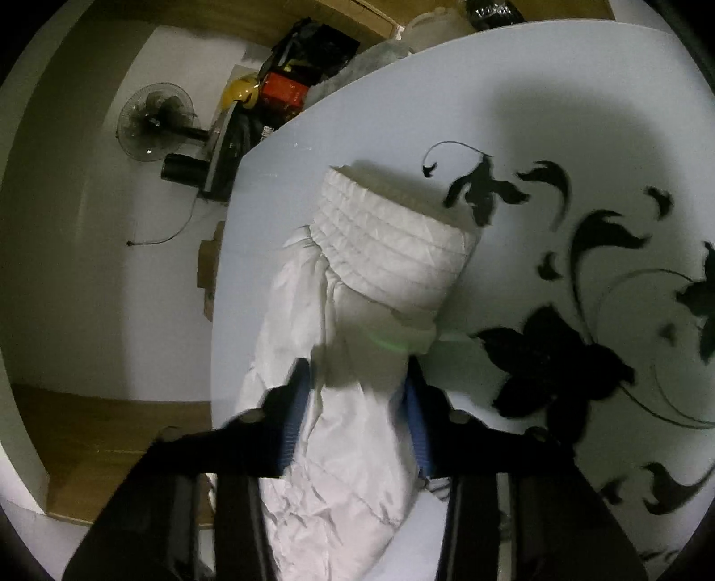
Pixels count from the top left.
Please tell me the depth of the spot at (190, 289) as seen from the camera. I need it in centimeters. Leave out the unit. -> 161.5
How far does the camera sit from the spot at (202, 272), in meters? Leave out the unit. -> 1.336
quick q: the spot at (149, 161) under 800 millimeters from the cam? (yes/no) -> no
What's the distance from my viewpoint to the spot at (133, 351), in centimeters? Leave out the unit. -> 142.1
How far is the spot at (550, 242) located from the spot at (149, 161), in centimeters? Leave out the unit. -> 192.2
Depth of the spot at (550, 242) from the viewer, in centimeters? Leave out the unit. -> 9.4
